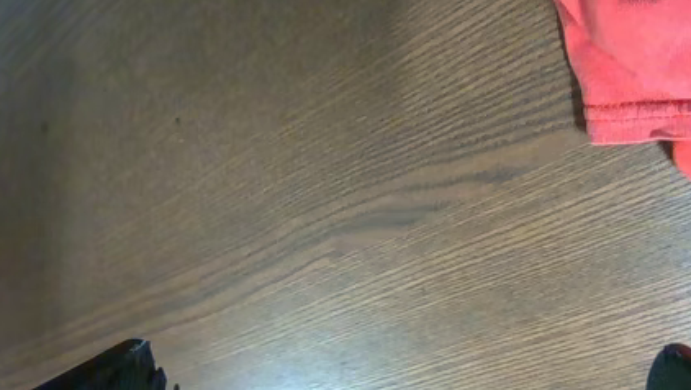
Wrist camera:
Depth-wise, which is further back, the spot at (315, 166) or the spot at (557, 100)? The spot at (315, 166)
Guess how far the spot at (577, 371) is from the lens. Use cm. 23.3 centimetres
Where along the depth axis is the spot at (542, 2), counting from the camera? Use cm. 19.9 centimetres
